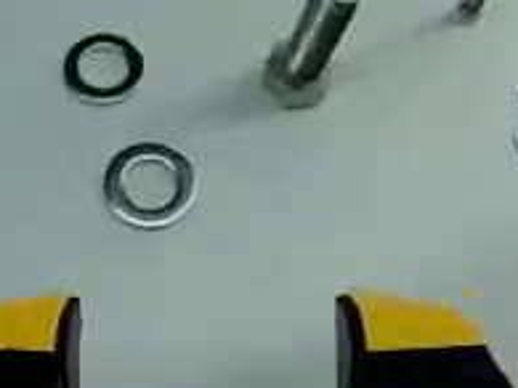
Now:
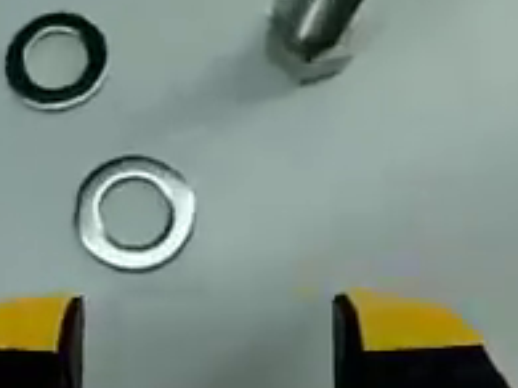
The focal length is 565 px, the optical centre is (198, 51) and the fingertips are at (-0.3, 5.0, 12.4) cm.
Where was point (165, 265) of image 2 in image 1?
[171, 226]
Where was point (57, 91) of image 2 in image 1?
[103, 90]
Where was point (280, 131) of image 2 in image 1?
[269, 144]
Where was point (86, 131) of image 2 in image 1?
[120, 122]
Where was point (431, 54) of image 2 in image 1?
[393, 100]
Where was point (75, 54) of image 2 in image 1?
[119, 66]
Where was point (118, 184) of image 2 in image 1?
[140, 163]
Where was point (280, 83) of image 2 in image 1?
[270, 106]
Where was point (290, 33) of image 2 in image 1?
[284, 66]
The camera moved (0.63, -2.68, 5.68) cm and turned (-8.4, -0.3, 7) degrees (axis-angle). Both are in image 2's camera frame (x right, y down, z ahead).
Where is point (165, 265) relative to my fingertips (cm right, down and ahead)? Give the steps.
Match in image 1: (171, 226)
Lens distortion: significant, but it mostly cancels in the depth
Corrected for the turn = (171, 226) rotated by (8.4, 0.3, -7) degrees = (191, 140)
Shift in y = 140 - 265 = -125 px
Pixels from centre = 140 - 51 = 89 px
Depth = (focal length · move down - pixels from centre · move ahead) / shift = (565 · (-2.68) - 89 · 5.68) / (-125) = (-1514.2 - 505.52) / (-125) = -2019.72 / (-125) = 16.2 cm
Right of the camera ≈ -1.0 cm
Down from the camera ≈ 6.5 cm
From the fingertips = (right, down, depth) - fingertips = (-1.0, 6.5, 16.2) - (-0.3, 5.0, 12.4) = (-0.7, 1.5, 3.8) cm
Between the fingers? no
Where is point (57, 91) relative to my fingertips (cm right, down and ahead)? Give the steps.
Match in image 1: (103, 90)
Lens distortion: small
Corrected for the turn = (103, 90) rotated by (8.4, 0.3, -7) degrees = (107, 18)
Shift in y = 18 - 91 = -73 px
Pixels from centre = 18 - 51 = -33 px
Depth = (focal length · move down - pixels from centre · move ahead) / shift = (565 · (-2.68) - (-33) · 5.68) / (-73) = (-1514.2 - (-187.44)) / (-73) = -1326.76 / (-73) = 18.2 cm
Right of the camera ≈ -4.7 cm
Down from the camera ≈ 1.3 cm
From the fingertips = (right, down, depth) - fingertips = (-4.7, 1.3, 18.2) - (-0.3, 5.0, 12.4) = (-4.4, -3.7, 5.8) cm
Between the fingers? no
